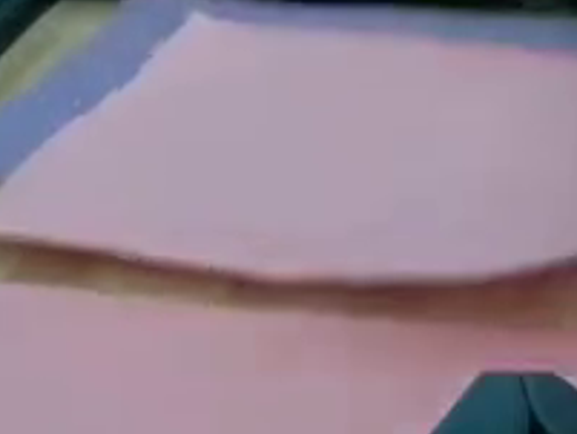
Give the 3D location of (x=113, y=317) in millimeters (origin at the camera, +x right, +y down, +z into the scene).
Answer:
(-64, 38, 363)

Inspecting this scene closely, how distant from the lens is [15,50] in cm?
58.2

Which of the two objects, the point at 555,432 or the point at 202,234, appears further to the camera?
the point at 202,234

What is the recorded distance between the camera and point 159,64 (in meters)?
0.546

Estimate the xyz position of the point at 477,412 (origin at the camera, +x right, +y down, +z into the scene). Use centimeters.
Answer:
(1.9, 2.0, 9.1)

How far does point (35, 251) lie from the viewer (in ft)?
1.331

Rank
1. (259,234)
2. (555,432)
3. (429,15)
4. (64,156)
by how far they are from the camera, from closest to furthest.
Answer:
(555,432), (259,234), (64,156), (429,15)

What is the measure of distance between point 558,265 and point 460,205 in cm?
5.7

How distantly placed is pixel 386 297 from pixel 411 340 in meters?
0.029

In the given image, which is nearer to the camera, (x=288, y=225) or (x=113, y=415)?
(x=113, y=415)

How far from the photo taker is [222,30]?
1.906 feet

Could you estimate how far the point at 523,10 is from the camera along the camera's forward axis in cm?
58.5

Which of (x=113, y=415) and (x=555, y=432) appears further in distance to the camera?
(x=113, y=415)

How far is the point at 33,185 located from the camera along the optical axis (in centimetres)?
44.6

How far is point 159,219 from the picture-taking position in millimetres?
414

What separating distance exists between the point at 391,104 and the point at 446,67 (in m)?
0.056

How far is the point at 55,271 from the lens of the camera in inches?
15.47

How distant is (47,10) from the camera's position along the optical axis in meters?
0.633

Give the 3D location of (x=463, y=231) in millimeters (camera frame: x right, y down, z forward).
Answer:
(75, 6, 391)

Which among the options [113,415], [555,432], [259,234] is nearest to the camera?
[555,432]

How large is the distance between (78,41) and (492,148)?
0.896 feet

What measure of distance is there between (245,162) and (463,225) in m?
0.113
